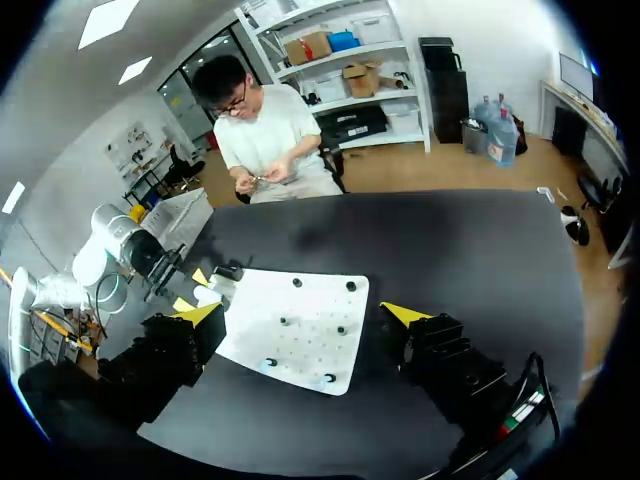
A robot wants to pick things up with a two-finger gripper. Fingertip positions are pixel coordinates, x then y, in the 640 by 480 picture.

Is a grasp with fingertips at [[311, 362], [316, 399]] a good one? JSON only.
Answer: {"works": false, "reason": "misses"}

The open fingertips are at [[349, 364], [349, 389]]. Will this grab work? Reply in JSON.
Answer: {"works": false, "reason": "misses"}

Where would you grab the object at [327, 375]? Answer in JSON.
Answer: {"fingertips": [[330, 365], [330, 390]]}

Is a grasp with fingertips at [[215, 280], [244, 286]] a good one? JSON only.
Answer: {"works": false, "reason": "slips"}

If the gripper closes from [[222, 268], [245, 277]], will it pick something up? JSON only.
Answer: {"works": true}

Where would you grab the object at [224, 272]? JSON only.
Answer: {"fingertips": [[226, 285], [236, 265]]}

